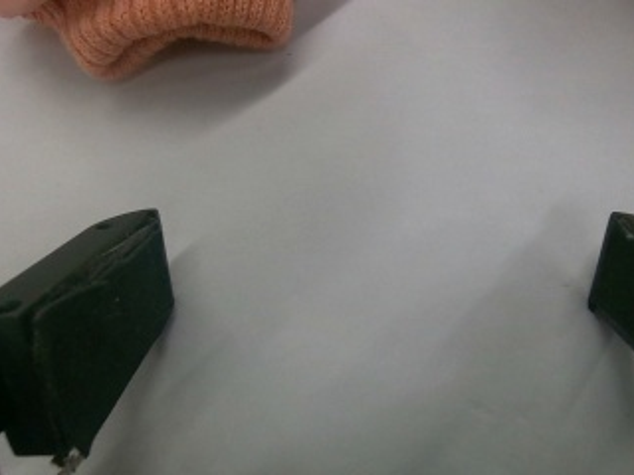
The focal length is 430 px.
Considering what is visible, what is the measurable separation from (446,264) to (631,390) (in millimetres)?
44

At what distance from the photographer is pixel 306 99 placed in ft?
0.380

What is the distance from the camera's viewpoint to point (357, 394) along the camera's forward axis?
8.9 centimetres

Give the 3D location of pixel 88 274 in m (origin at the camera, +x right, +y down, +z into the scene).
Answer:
(-0.034, 0.005, 0.066)

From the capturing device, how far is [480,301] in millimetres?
95

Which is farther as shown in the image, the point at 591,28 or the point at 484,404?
the point at 591,28

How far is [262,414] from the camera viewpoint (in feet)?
0.291

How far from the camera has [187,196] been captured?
0.109 meters

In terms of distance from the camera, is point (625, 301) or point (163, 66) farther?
point (163, 66)

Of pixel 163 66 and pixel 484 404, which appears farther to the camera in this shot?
pixel 163 66

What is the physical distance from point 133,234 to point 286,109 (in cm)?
5.6

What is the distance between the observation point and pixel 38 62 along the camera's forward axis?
0.417ft

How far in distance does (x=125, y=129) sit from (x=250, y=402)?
7.9 cm

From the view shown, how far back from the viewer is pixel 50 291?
0.059m

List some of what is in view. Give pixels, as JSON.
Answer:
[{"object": "knit orange cuff", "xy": [171, 32]}]

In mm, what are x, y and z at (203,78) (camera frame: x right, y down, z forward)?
(-31, -44, 122)

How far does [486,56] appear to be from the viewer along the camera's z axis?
119 millimetres

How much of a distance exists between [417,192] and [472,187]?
14mm
